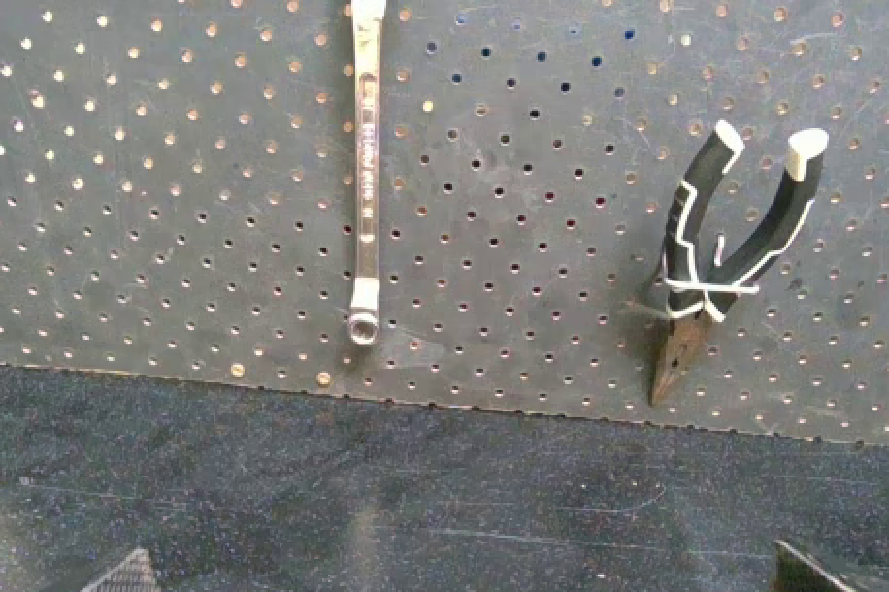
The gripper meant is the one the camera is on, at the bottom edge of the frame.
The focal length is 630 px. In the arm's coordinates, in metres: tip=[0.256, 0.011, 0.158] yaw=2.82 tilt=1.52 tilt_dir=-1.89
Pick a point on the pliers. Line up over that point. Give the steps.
Pliers: pixel (680, 319)
Going straight down, the gripper lands: below the picture
Offset right in the picture ≈ 0.111 m
Offset up in the picture ≈ 0.228 m
Picture right, in the arm's axes = (cos(yaw), sin(yaw)) = (cos(2.82), sin(2.82)) = (-0.949, 0.316)
Picture up, in the arm's axes = (-sin(yaw), cos(yaw)) = (-0.316, -0.949)
Move = offset right × picture right + offset up × picture up = 0.111 × (-0.949, 0.316) + 0.228 × (-0.316, -0.949) = (-0.177, -0.181) m
Target = tip + move = (0.256, 0.011) + (-0.177, -0.181) = (0.079, -0.170) m
Distance to move = √((-0.177)² + (-0.181)²) = 0.253 m
Lined up before moving (within 0.02 m)? 0.253 ≥ 0.02, so no
